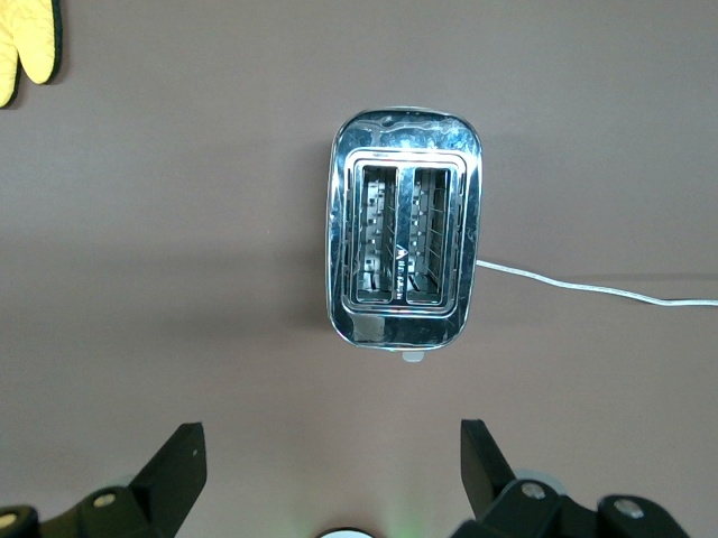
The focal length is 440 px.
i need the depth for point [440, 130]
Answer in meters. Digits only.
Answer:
0.426
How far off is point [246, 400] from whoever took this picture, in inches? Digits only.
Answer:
26.6
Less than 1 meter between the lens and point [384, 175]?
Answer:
Yes.
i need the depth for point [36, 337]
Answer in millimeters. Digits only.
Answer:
652
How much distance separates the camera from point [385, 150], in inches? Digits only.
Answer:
16.9
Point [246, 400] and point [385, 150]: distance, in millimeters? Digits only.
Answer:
453
